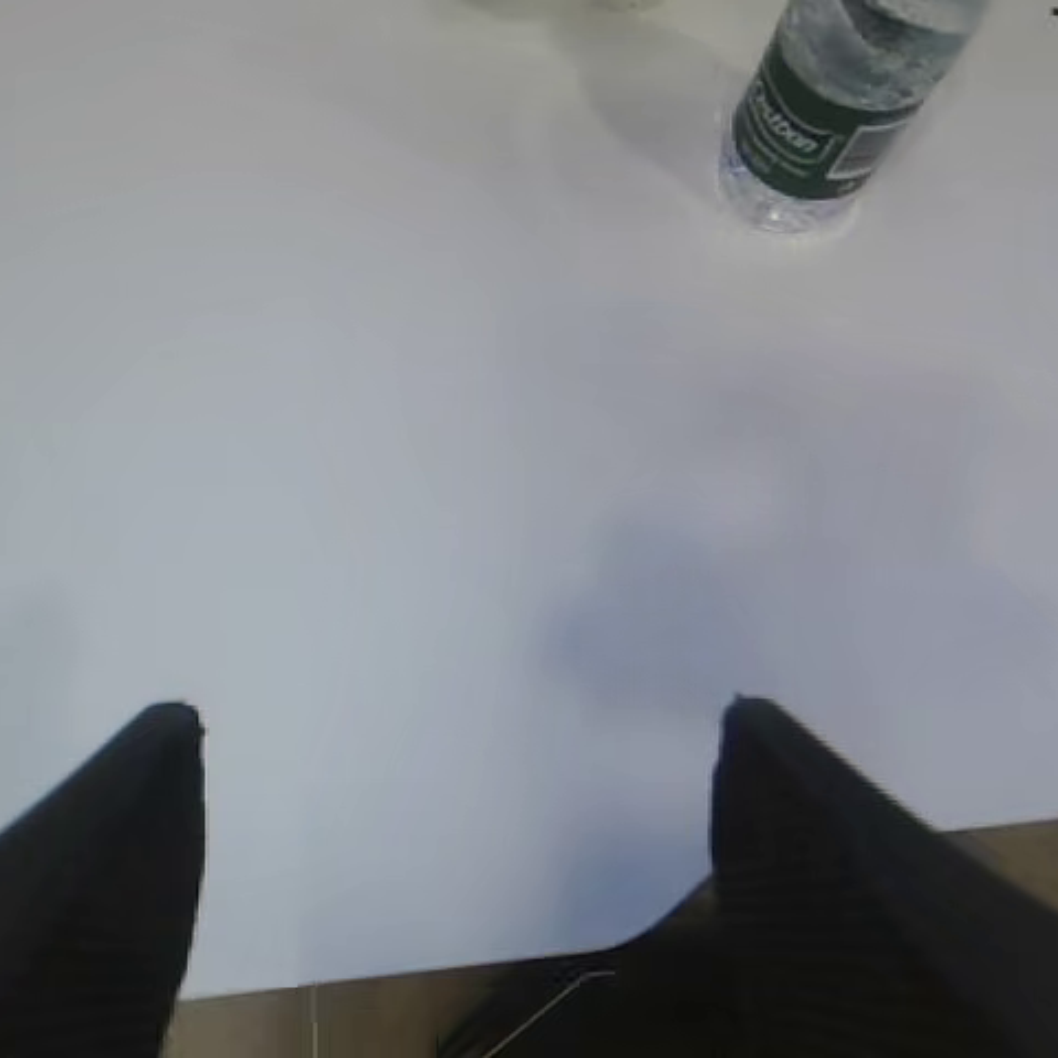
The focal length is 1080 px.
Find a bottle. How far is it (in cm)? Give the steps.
Location: (851, 67)
Endpoints: (772, 45), (899, 132)
Size in the image = sqrt((899 - 772)^2 + (132 - 45)^2) = 154 px
Actual size ≈ 5.3 cm
Distance = focal length * actual size / size in the image = 1080 * 5.3 / 154 = 37.2 cm
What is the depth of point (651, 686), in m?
0.37
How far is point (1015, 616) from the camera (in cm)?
38.6
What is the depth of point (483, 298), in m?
0.42
